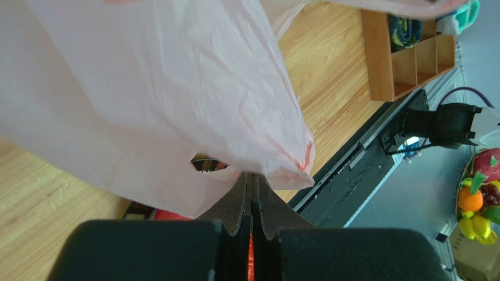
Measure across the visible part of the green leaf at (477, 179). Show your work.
Actual span: about 5.8 cm
Edge pixels: (470, 189), (482, 174)
Span in pixels = sqrt((482 - 470)^2 + (189 - 174)^2) = 19 px
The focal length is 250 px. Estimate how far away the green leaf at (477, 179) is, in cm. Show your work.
Depth = focal length * actual span / span in pixels = 250 * 5.8 / 19 = 76.3 cm
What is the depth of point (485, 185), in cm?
78.7
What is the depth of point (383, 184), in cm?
60.1
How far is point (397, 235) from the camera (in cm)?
3.3
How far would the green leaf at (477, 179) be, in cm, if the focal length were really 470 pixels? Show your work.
Depth = focal length * actual span / span in pixels = 470 * 5.8 / 19 = 143.5 cm
